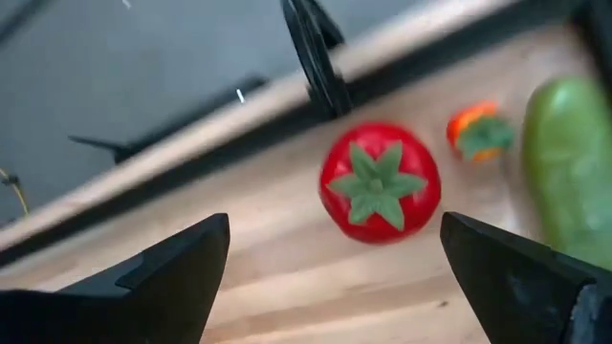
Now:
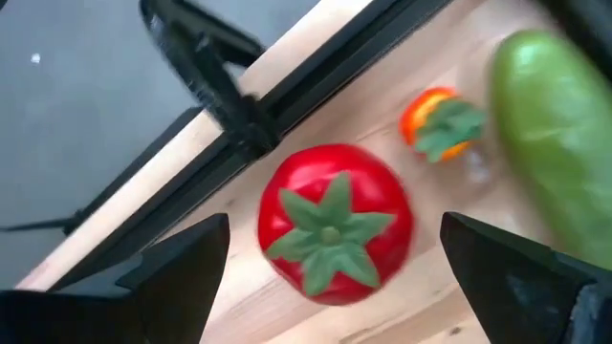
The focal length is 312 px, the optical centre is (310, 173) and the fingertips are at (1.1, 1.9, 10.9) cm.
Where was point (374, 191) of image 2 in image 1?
[417, 163]
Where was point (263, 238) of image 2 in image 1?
[326, 176]
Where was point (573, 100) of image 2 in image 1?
[587, 137]
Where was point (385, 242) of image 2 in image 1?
[415, 201]
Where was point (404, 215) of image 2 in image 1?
[433, 187]
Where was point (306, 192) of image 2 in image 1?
[369, 150]
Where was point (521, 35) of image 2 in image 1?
[564, 80]
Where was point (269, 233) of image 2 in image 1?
[331, 173]
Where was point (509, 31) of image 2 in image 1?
[559, 71]
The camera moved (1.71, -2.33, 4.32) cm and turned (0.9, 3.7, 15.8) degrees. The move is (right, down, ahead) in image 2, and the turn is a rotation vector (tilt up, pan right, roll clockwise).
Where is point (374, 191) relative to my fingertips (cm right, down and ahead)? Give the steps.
Same point in image 1: (417, 163)
Lens distortion: small
Corrected for the turn = (417, 163) rotated by (-0.9, -3.7, -15.8) degrees = (389, 143)
Parallax in y = 143 - 191 = -48 px
Pixels from centre = 143 - 173 = -30 px
Depth = (focal length · move down - pixels from centre · move ahead) / parallax = (312 · (-2.33) - (-30) · 4.32) / (-48) = (-726.96 - (-129.6)) / (-48) = -597.36 / (-48) = 12.4 cm
Right of the camera = (x - centre x) · depth / focal length = (374 - 310) · 12.4 / 312 = 2.5 cm
Down from the camera = (y - centre y) · depth / focal length = (191 - 173) · 12.4 / 312 = 0.7 cm
From the fingertips = (right, down, depth) - fingertips = (2.5, 0.7, 12.4) - (1.1, 1.9, 10.9) = (1.4, -1.2, 1.5) cm
Is that point where the fingertips would close? no
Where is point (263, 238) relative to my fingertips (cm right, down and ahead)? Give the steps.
Same point in image 1: (326, 176)
Lens distortion: small
Corrected for the turn = (326, 176) rotated by (-0.9, -3.7, -15.8) degrees = (307, 179)
Parallax in y = 179 - 238 = -59 px
Pixels from centre = 179 - 173 = 6 px
Depth = (focal length · move down - pixels from centre · move ahead) / parallax = (312 · (-2.33) - 6 · 4.32) / (-59) = (-726.96 - 25.92) / (-59) = -752.88 / (-59) = 12.8 cm
Right of the camera = (x - centre x) · depth / focal length = (263 - 310) · 12.8 / 312 = -1.9 cm
Down from the camera = (y - centre y) · depth / focal length = (238 - 173) · 12.8 / 312 = 2.7 cm
From the fingertips = (right, down, depth) - fingertips = (-1.9, 2.7, 12.8) - (1.1, 1.9, 10.9) = (-3.0, 0.8, 1.9) cm
Is that point where the fingertips would close? maybe
